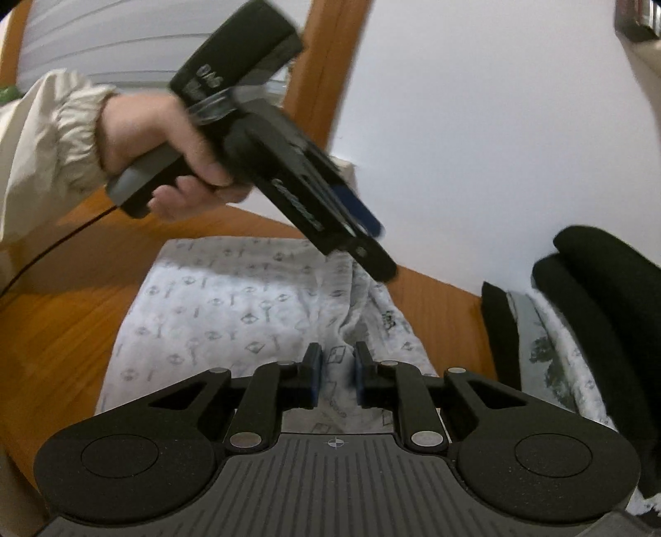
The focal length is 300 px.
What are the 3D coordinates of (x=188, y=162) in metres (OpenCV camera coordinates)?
(-0.098, -0.070, 0.168)

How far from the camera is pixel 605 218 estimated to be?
1.019 feet

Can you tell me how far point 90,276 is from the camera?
24.1cm

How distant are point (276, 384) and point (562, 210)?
415 mm

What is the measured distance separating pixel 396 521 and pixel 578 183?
436 mm

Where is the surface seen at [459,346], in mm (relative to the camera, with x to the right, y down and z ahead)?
(124, 79, 305)

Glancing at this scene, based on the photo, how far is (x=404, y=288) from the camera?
378mm

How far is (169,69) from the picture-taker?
468 mm

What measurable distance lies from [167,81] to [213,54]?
0.56 m

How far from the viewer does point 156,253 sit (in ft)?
1.01

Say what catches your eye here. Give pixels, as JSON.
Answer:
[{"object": "garment", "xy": [231, 305]}]

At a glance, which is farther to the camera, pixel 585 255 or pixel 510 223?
pixel 510 223

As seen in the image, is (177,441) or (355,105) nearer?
(177,441)

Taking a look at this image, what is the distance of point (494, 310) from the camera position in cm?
35.7

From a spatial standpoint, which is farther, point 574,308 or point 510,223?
point 510,223

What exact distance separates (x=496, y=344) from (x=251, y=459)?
0.33 metres

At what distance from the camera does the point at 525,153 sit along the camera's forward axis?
0.32 metres

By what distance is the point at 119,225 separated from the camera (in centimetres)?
33.2
